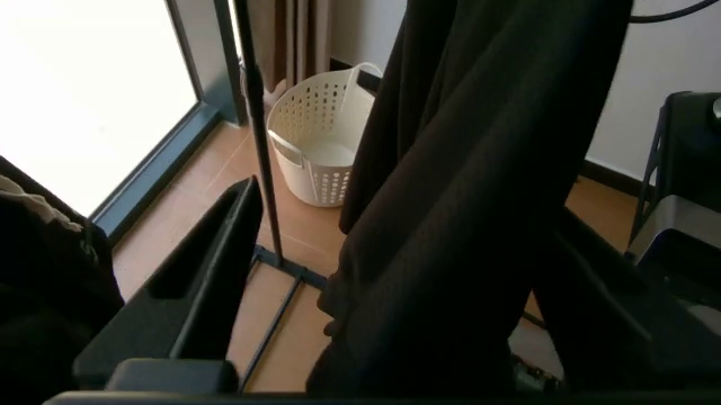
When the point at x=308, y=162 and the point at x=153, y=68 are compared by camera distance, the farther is the point at x=153, y=68.
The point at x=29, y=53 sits 903 mm from the camera.
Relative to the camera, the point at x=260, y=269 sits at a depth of 1199 mm.
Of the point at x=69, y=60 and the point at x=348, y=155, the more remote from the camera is the point at x=348, y=155.
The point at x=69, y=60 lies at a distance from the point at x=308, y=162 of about 704 mm.
